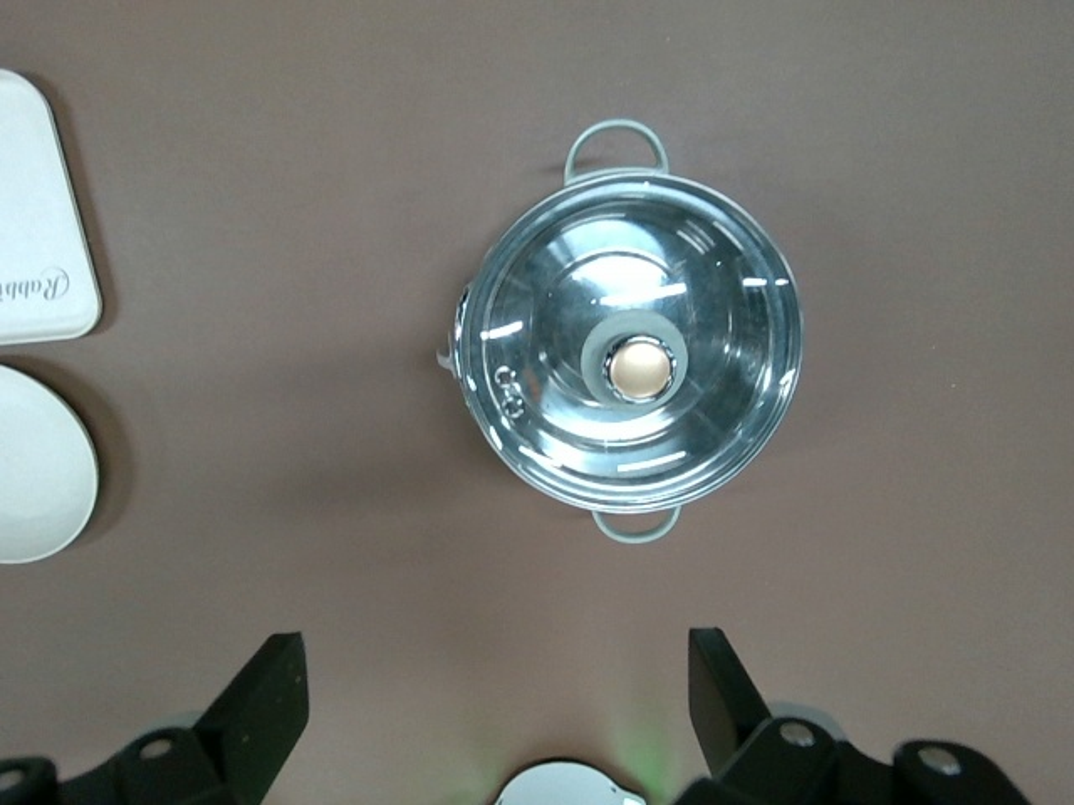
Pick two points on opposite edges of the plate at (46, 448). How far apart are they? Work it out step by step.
Real size ≈ 16.6 cm
Opposite edges: (49, 389), (49, 554)
Size in pixels = 554 - 389 = 165 px
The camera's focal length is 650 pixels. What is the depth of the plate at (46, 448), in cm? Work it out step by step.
Depth = focal length · real size / size in pixels = 650 · 16.6 / 165 = 65.4 cm
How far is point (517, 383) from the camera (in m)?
0.52
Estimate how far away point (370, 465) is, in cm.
62.5
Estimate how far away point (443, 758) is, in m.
0.71
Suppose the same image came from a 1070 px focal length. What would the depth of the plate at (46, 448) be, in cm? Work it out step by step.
Depth = focal length · real size / size in pixels = 1070 · 16.6 / 165 = 107.6 cm
